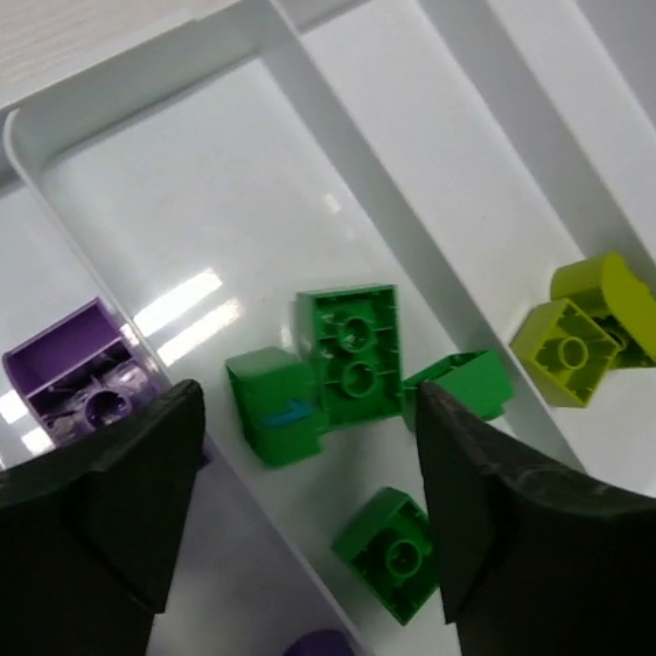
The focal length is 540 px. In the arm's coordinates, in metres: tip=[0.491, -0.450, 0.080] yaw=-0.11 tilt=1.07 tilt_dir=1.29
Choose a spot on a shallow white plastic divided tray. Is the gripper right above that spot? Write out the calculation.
Shallow white plastic divided tray: at (248, 160)
Where the gripper would land: (292, 396)
Offset right in the image: about -0.012 m
Offset up in the image: about 0.092 m
Image right, in the arm's axes = (cos(yaw), sin(yaw)) = (cos(-0.11), sin(-0.11)) = (0.994, -0.110)
Image up, in the arm's axes = (-sin(yaw), cos(yaw)) = (0.110, 0.994)
Move = offset right * image right + offset up * image up = -0.012 * (0.994, -0.110) + 0.092 * (0.110, 0.994) = (-0.002, 0.093) m
Goal = tip + move = (0.491, -0.450) + (-0.002, 0.093) = (0.489, -0.357) m
Distance to move = sqrt((-0.002)^2 + 0.093^2) = 0.093 m
Lined up (within 0.02 m)? 0.093 >= 0.02, so no
